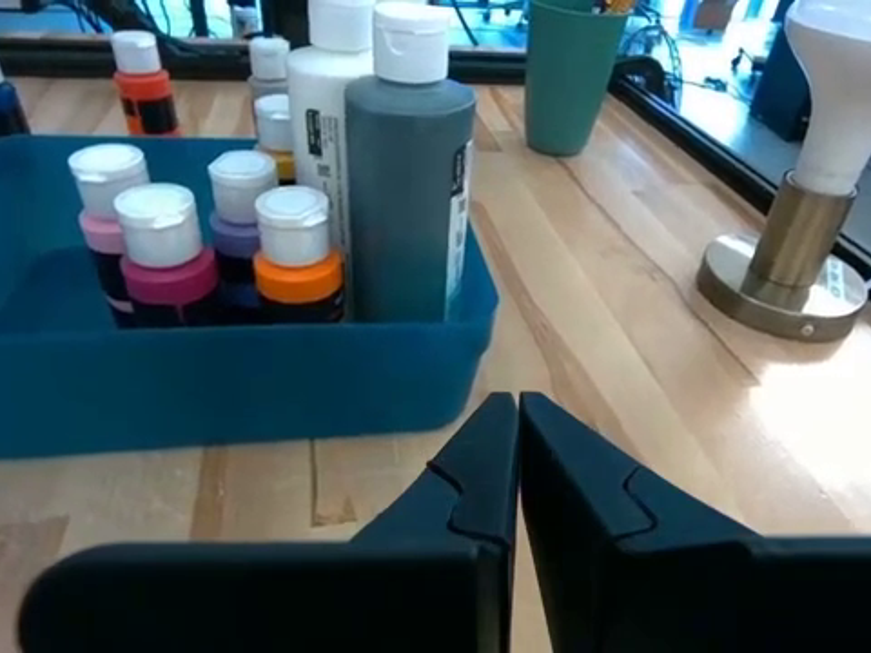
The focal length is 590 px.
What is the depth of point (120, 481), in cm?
23.5
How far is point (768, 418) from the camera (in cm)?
29.4
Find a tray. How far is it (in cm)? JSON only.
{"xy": [26, 381], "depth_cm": 20.8}
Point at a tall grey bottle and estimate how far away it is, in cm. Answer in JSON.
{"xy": [409, 107], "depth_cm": 20.3}
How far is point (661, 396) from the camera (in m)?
0.300
